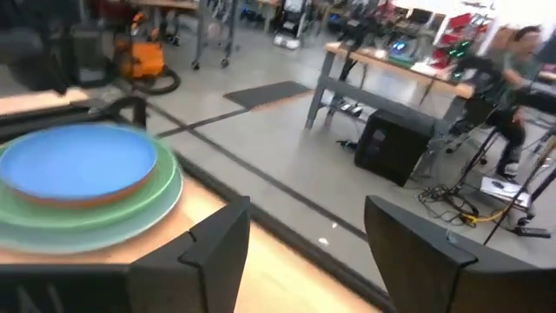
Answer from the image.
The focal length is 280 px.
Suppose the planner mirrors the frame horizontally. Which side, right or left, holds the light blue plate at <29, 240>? right
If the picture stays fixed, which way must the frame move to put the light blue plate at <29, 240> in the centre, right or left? left
